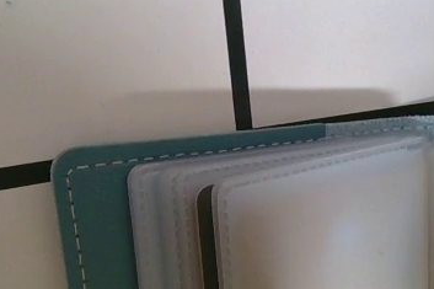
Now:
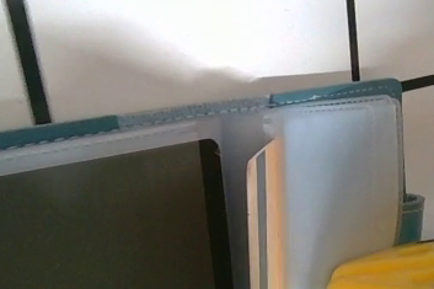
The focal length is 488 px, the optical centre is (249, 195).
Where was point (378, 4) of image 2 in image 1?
out of view
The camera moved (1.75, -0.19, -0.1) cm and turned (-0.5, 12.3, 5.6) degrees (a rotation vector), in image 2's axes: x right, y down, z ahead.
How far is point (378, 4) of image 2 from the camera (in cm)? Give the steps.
Same point in image 1: out of view, so can't triangulate
Depth ≈ 16.0 cm
